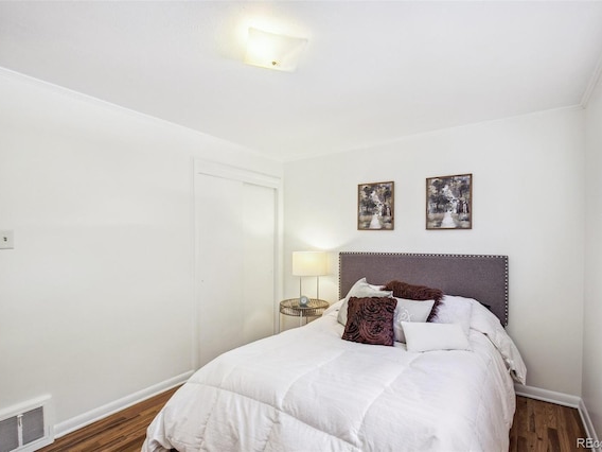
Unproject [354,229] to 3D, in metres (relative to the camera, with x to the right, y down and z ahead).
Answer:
(0.59, 0.04, 3.66)

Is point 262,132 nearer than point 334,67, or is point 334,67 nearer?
point 334,67

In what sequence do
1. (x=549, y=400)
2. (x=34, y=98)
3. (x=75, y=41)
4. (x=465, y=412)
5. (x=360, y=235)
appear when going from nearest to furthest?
(x=465, y=412) → (x=75, y=41) → (x=34, y=98) → (x=549, y=400) → (x=360, y=235)

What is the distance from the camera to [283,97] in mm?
2420

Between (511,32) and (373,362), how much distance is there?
187 cm

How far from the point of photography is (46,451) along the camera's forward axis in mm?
2116

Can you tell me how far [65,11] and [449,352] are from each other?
2713 mm

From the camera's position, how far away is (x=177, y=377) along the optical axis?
9.97ft

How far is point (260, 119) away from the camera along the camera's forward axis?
9.44 ft

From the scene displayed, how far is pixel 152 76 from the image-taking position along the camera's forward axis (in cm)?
215

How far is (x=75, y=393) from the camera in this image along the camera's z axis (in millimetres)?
2371

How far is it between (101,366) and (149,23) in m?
2.32

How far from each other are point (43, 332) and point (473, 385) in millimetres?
2607

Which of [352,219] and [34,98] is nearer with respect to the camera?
[34,98]

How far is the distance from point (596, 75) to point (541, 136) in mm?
684

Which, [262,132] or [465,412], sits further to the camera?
[262,132]

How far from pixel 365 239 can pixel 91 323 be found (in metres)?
2.53

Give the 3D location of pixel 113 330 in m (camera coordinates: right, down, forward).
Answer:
(-1.42, 0.79, 2.58)

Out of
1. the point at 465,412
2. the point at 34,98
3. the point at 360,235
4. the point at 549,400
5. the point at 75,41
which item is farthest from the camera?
the point at 360,235

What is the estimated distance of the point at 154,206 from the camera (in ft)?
9.43

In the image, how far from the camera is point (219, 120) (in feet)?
9.57

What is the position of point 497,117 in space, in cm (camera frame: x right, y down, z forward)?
(165, -91, 280)

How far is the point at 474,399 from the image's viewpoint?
1.56m
